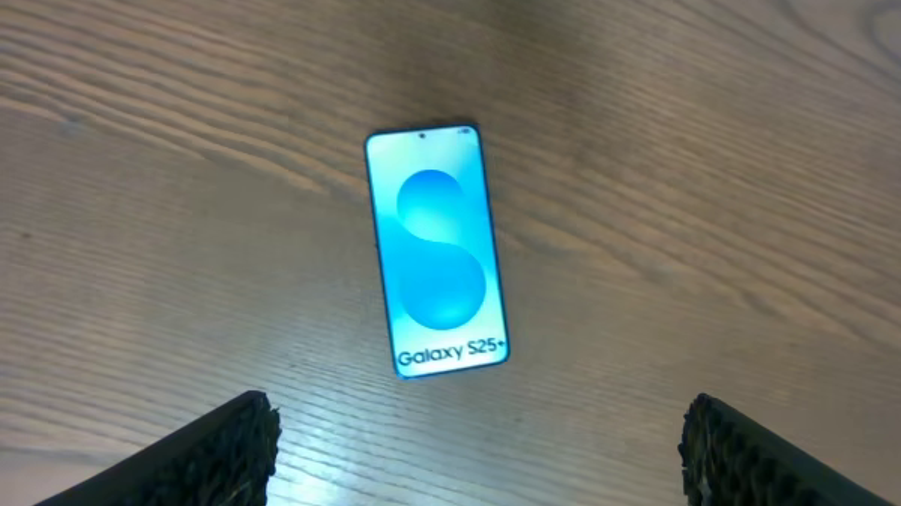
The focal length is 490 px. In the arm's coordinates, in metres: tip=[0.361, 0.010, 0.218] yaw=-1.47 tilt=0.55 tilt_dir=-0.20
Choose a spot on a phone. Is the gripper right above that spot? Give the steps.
Phone: at (425, 162)
Going straight down, the gripper lands at: (419, 323)
Error right in the picture: about 0.001 m
Error up in the picture: about 0.102 m
Picture right, in the arm's axes = (cos(yaw), sin(yaw)) = (cos(-1.47), sin(-1.47)) = (0.101, -0.995)
Picture up, in the arm's axes = (-sin(yaw), cos(yaw)) = (0.995, 0.101)
Move = error right * picture right + error up * picture up = 0.001 * (0.101, -0.995) + 0.102 * (0.995, 0.101) = (0.102, 0.009) m
Goal = tip + move = (0.361, 0.010) + (0.102, 0.009) = (0.463, 0.019) m
Length of the move = sqrt(0.102^2 + 0.009^2) = 0.102 m
Lined up (within 0.02 m)? 0.102 >= 0.02, so no
